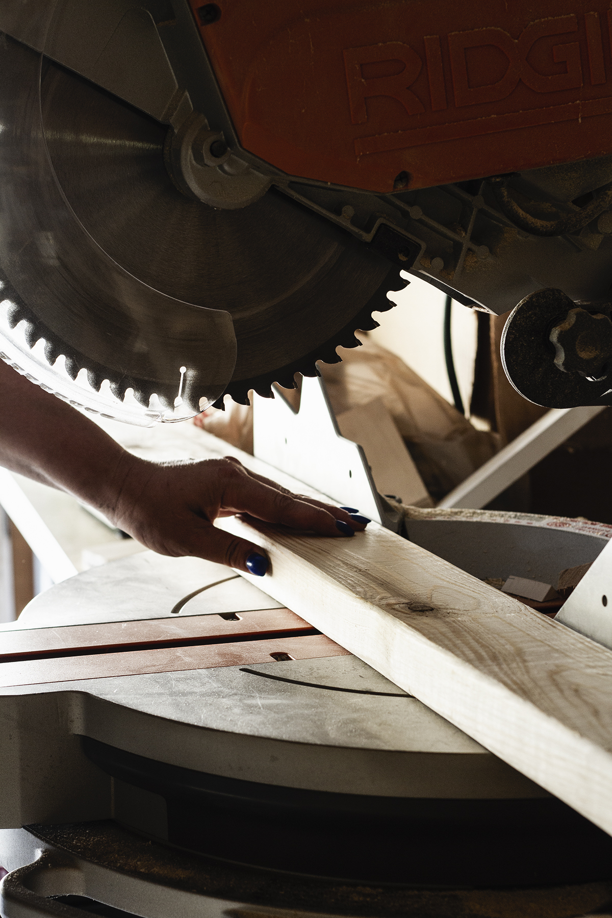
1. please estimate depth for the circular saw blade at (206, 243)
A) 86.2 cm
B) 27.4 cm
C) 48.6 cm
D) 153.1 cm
A) 86.2 cm
